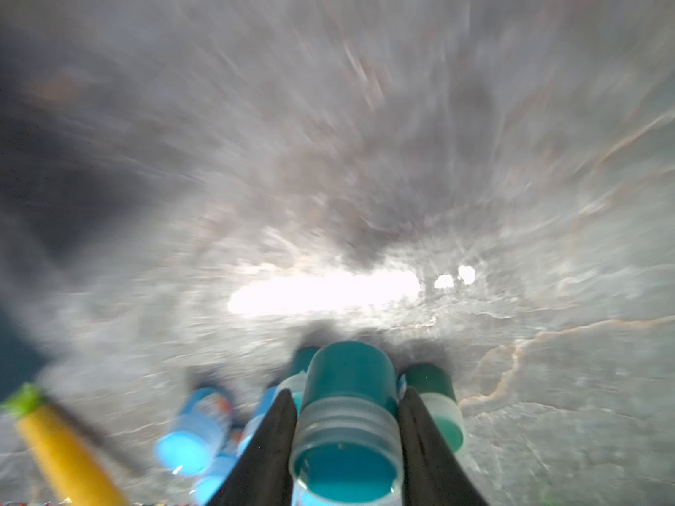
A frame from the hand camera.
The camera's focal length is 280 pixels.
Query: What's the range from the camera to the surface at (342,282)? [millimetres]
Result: 159 millimetres
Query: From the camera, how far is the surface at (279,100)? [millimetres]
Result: 131 millimetres
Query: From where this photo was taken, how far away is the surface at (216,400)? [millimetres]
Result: 190 millimetres
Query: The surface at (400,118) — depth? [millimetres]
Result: 127 millimetres
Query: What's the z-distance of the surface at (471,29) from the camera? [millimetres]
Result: 113 millimetres
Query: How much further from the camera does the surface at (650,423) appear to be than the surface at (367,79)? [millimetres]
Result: 43 millimetres
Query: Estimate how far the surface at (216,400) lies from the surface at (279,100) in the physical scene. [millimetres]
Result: 176 millimetres
